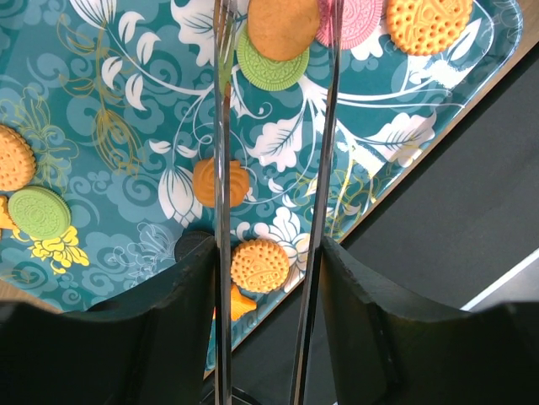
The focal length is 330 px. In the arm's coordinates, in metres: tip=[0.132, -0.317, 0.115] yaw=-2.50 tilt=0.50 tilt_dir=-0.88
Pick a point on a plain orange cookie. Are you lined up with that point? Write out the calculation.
Plain orange cookie: at (283, 25)
Where the gripper would land: (273, 177)
Offset right in the image ≈ 0.007 m
Offset up in the image ≈ 0.097 m
Image right, in the arm's axes = (cos(yaw), sin(yaw)) = (cos(-2.50), sin(-2.50)) = (-0.801, -0.598)
Image up, in the arm's axes = (-sin(yaw), cos(yaw)) = (0.598, -0.801)
Move = offset right · image right + offset up · image up = 0.007 · (-0.801, -0.598) + 0.097 · (0.598, -0.801) = (0.052, -0.082) m
Target = tip + move = (0.132, -0.317) + (0.052, -0.082) = (0.184, -0.399) m
Length of the move = √(0.052² + (-0.082)²) = 0.097 m
Lined up (within 0.02 m)? 0.097 ≥ 0.02, so no
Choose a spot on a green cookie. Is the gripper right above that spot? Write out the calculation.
Green cookie: at (268, 70)
Where the gripper would land: (273, 177)
Offset right in the image ≈ -0.003 m
Offset up in the image ≈ 0.073 m
Image right, in the arm's axes = (cos(yaw), sin(yaw)) = (cos(-2.50), sin(-2.50)) = (-0.801, -0.598)
Image up, in the arm's axes = (-sin(yaw), cos(yaw)) = (0.598, -0.801)
Move = offset right · image right + offset up · image up = -0.003 · (-0.801, -0.598) + 0.073 · (0.598, -0.801) = (0.046, -0.057) m
Target = tip + move = (0.132, -0.317) + (0.046, -0.057) = (0.178, -0.374) m
Length of the move = √(0.046² + (-0.057)²) = 0.073 m
Lined up (within 0.02 m)? 0.073 ≥ 0.02, so no
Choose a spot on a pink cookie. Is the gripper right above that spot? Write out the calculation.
Pink cookie: at (358, 21)
Where the gripper would land: (273, 177)
Offset right in the image ≈ 0.051 m
Offset up in the image ≈ 0.100 m
Image right, in the arm's axes = (cos(yaw), sin(yaw)) = (cos(-2.50), sin(-2.50)) = (-0.801, -0.598)
Image up, in the arm's axes = (-sin(yaw), cos(yaw)) = (0.598, -0.801)
Move = offset right · image right + offset up · image up = 0.051 · (-0.801, -0.598) + 0.100 · (0.598, -0.801) = (0.019, -0.111) m
Target = tip + move = (0.132, -0.317) + (0.019, -0.111) = (0.151, -0.428) m
Length of the move = √(0.019² + (-0.111)²) = 0.113 m
Lined up (within 0.02 m)? 0.113 ≥ 0.02, so no
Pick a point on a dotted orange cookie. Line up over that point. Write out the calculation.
Dotted orange cookie: at (428, 21)
Where the gripper would land: (273, 177)
Offset right in the image ≈ 0.091 m
Offset up in the image ≈ 0.099 m
Image right, in the arm's axes = (cos(yaw), sin(yaw)) = (cos(-2.50), sin(-2.50)) = (-0.801, -0.598)
Image up, in the arm's axes = (-sin(yaw), cos(yaw)) = (0.598, -0.801)
Move = offset right · image right + offset up · image up = 0.091 · (-0.801, -0.598) + 0.099 · (0.598, -0.801) = (-0.014, -0.134) m
Target = tip + move = (0.132, -0.317) + (-0.014, -0.134) = (0.118, -0.451) m
Length of the move = √((-0.014)² + (-0.134)²) = 0.135 m
Lined up before moving (within 0.02 m)? 0.135 ≥ 0.02, so no
